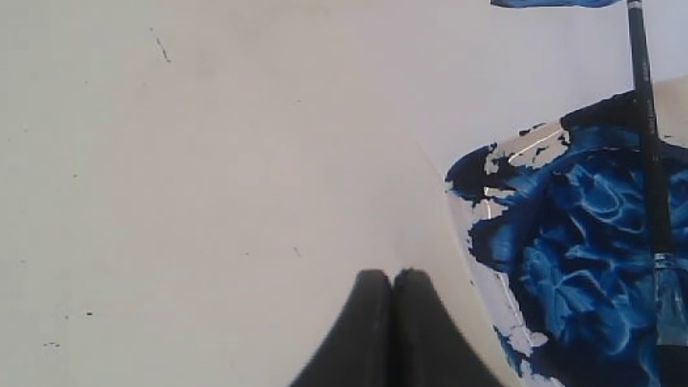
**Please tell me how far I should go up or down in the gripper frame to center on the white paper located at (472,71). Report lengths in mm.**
Go 42 mm down.

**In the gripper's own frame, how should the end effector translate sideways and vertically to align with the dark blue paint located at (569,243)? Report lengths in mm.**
Move 109 mm right and 117 mm down.

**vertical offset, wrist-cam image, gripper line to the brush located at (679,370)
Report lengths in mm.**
Move 157 mm down.

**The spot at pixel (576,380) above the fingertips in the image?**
Nope.

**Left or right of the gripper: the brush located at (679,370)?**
Looks like right.

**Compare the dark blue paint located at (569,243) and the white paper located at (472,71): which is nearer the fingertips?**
The answer is the dark blue paint.

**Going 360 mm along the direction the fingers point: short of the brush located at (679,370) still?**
Nope.

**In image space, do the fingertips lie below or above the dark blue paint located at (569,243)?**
The fingertips appear below the dark blue paint located at (569,243) in the image.

